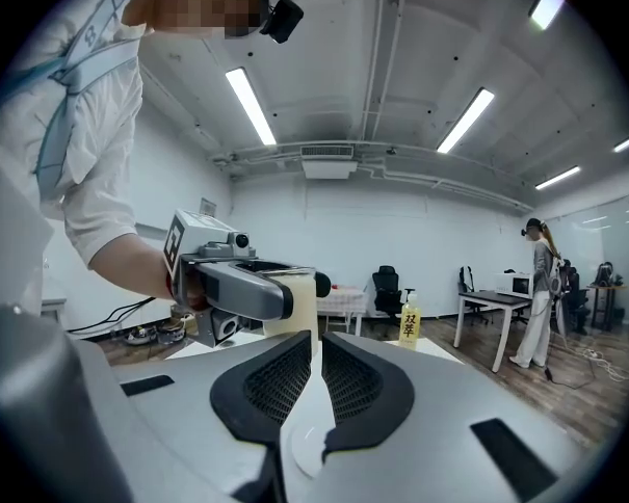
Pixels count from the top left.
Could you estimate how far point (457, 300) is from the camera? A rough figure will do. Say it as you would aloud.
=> two hundred seventy centimetres
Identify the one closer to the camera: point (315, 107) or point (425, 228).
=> point (315, 107)
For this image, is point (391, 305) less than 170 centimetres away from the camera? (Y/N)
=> N
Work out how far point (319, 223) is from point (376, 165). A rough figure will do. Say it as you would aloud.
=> one hundred fifty-five centimetres
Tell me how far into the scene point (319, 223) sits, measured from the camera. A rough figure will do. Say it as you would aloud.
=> three hundred eight centimetres
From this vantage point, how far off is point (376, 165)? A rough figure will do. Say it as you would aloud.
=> two hundred fifty-six centimetres
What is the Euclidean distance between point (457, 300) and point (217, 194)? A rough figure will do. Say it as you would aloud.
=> five hundred sixty-eight centimetres
